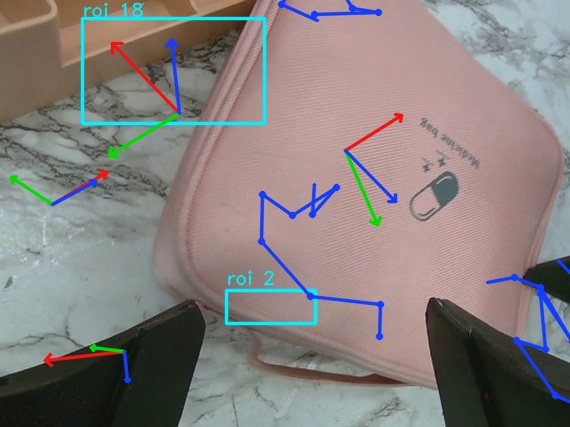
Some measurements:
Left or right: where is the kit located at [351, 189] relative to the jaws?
right
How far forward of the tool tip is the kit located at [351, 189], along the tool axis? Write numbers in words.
eight centimetres
